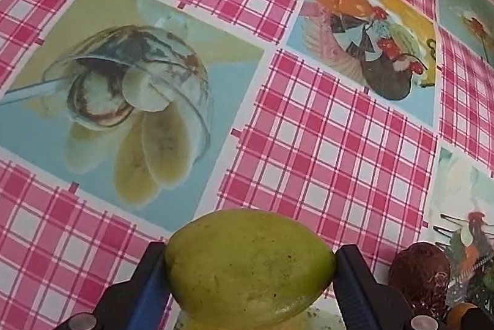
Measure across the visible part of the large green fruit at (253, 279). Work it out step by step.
Actual size ≈ 3.4 cm
Opposite edges: (241, 209), (261, 326)
Apparent size = √((261 − 241)² + (326 − 209)²) = 119 px
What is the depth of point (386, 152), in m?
0.212
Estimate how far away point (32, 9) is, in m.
0.173
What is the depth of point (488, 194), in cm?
23.0
